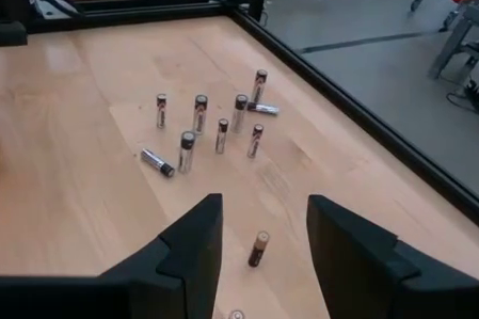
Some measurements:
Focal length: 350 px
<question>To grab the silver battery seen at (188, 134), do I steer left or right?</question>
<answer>left</answer>
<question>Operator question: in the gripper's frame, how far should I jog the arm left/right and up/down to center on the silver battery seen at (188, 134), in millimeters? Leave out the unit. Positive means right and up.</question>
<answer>-57, -55</answer>
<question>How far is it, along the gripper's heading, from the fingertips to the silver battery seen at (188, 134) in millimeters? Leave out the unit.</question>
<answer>227</answer>
